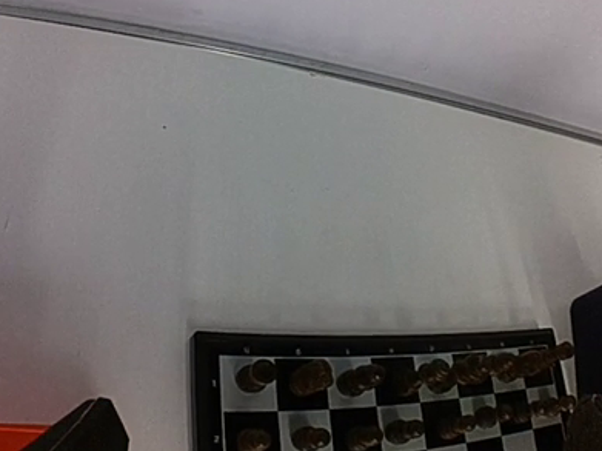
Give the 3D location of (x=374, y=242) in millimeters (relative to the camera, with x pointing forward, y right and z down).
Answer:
(384, 54, 13)

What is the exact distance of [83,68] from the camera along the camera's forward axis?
36.2 cm

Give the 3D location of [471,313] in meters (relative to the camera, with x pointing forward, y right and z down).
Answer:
(0.387, 0.130, 0.069)

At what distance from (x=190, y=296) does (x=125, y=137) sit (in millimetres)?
121

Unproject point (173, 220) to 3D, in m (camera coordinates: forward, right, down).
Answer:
(0.337, -0.083, -0.002)

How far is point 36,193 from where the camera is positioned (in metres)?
0.31

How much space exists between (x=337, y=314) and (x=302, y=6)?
0.829 ft

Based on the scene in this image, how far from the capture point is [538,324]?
0.40m

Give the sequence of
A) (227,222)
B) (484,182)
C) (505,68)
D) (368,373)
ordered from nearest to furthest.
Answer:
(368,373) < (227,222) < (484,182) < (505,68)

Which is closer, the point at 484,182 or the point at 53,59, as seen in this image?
the point at 53,59

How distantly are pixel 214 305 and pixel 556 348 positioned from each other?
0.810 feet

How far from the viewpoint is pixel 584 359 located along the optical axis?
0.39m

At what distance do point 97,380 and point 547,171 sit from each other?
454mm

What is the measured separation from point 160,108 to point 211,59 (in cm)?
6.9

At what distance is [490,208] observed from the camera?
0.44 meters

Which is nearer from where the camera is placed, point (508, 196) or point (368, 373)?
point (368, 373)

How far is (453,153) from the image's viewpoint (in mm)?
459

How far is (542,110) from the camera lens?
0.56 meters

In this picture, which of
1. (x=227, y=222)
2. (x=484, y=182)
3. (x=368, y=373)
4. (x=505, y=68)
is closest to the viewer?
(x=368, y=373)

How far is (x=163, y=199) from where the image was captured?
0.34 m

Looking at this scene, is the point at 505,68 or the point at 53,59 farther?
the point at 505,68

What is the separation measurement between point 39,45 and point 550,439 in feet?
1.60

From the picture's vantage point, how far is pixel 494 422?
0.33 meters
